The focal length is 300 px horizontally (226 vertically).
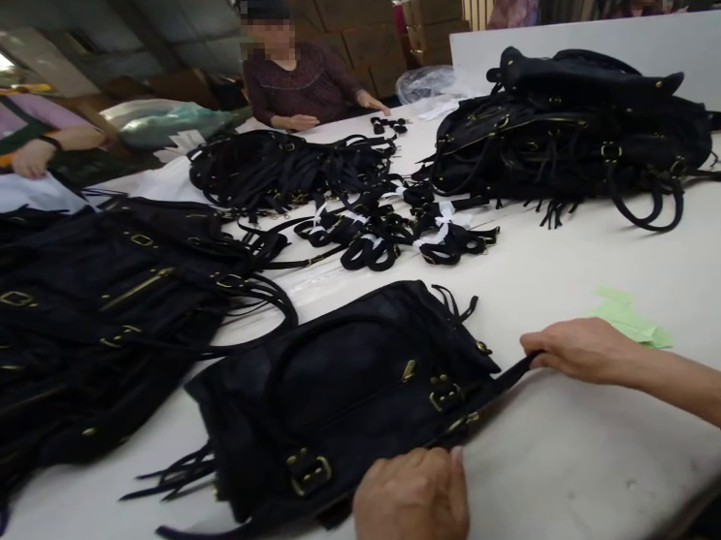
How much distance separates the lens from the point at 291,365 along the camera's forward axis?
0.394 m

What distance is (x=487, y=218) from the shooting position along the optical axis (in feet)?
1.970

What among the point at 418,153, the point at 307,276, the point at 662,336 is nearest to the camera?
the point at 662,336

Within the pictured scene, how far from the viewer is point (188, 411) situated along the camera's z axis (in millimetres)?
493

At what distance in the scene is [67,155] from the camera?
139.9cm

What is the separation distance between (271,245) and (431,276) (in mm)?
352

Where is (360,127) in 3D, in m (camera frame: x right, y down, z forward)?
(0.005, -0.811, 1.295)

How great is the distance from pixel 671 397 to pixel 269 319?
0.545 m

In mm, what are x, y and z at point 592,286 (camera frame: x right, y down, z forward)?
(354, 36, 402)

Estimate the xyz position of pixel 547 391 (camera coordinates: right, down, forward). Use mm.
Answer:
(219, 191, 329)

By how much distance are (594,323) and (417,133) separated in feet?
3.784

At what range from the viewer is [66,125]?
1.171 m

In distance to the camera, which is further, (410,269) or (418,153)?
(418,153)

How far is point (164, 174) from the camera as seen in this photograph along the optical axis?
3.959ft

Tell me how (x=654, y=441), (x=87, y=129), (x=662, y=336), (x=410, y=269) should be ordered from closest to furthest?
1. (x=654, y=441)
2. (x=662, y=336)
3. (x=410, y=269)
4. (x=87, y=129)

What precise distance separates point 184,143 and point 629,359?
2.556 meters

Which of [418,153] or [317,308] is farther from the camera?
[418,153]

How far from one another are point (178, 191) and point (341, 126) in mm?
781

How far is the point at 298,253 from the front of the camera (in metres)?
0.695

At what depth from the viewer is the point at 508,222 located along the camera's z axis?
57.1cm

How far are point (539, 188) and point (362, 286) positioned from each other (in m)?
0.439

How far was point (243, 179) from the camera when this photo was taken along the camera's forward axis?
36.91 inches

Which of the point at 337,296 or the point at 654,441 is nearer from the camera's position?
the point at 654,441
